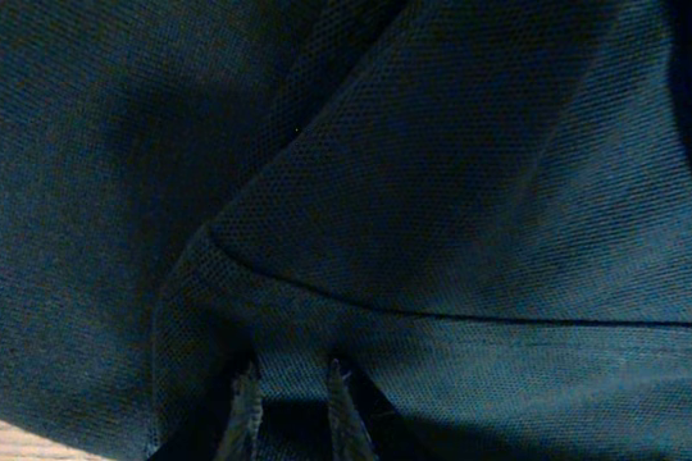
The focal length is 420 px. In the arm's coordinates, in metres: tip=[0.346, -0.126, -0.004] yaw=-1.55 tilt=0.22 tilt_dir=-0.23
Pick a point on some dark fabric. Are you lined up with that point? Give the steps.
Dark fabric: pixel (295, 181)
Spot straight below the gripper: (288, 368)
Error right in the picture ≈ 0.002 m
Error up in the picture ≈ 0.045 m
Picture right, in the arm's axes = (cos(yaw), sin(yaw)) = (cos(-1.55), sin(-1.55)) = (0.021, -1.000)
Picture up, in the arm's axes = (-sin(yaw), cos(yaw)) = (1.000, 0.021)
Move = error right × picture right + error up × picture up = 0.002 × (0.021, -1.000) + 0.045 × (1.000, 0.021) = (0.045, -0.001) m
Goal = tip + move = (0.346, -0.126) + (0.045, -0.001) = (0.391, -0.127) m
Length of the move = √(0.045² + (-0.001)²) = 0.045 m
Lined up (within 0.02 m)? 0.045 ≥ 0.02, so no
